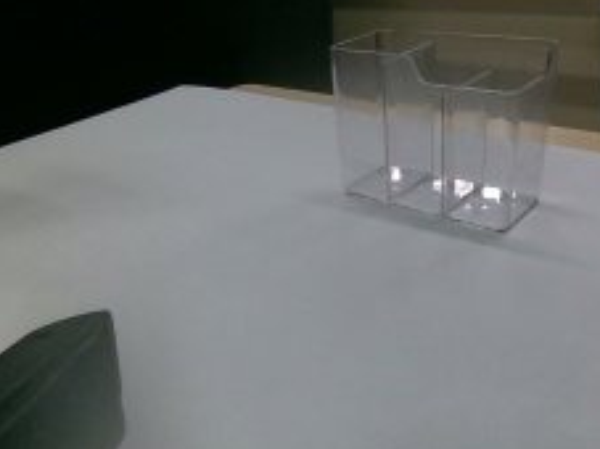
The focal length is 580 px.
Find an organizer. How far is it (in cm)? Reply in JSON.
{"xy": [442, 93], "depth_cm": 32.5}
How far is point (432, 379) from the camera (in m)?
0.252
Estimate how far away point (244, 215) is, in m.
0.399
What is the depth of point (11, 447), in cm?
6.1
